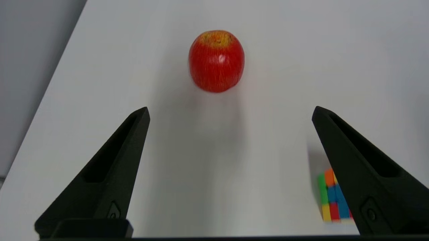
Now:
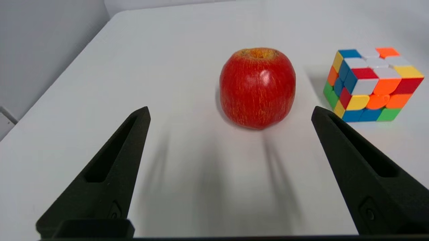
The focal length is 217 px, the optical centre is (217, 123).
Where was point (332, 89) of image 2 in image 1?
[326, 189]
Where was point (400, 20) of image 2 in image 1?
[417, 64]
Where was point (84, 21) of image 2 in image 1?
[54, 15]
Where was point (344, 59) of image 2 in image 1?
hidden
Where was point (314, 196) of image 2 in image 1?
out of view
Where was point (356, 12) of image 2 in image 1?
[376, 40]
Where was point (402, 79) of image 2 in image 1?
hidden
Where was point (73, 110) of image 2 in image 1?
[62, 173]
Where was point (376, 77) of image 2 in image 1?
hidden
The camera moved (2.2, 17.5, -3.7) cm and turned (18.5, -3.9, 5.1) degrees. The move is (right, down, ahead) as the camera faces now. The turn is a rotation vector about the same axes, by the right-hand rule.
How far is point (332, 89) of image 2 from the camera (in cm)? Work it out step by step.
In image 1: (326, 189)
Lens distortion: small
Corrected for the turn = (326, 189) rotated by (-18.5, 3.9, -5.1) degrees = (376, 269)
Shift in y = 269 - 89 = 180 px
Pixels from centre = 269 - 123 = 146 px
Depth = (focal length * move down - pixels from centre * move ahead) / shift = (217 * 17.5 - 146 * (-3.7)) / 180 = (3797.5 - (-540.2)) / 180 = 4337.7 / 180 = 24.1 cm
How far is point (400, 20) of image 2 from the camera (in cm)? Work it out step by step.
In image 1: (417, 64)
Lens distortion: small
Corrected for the turn = (417, 64) rotated by (-18.5, 3.9, -5.1) degrees = (432, 116)
Shift in y = 116 - 20 = 96 px
Pixels from centre = 116 - 123 = -7 px
Depth = (focal length * move down - pixels from centre * move ahead) / shift = (217 * 17.5 - (-7) * (-3.7)) / 96 = (3797.5 - 25.9) / 96 = 3771.6 / 96 = 39.3 cm
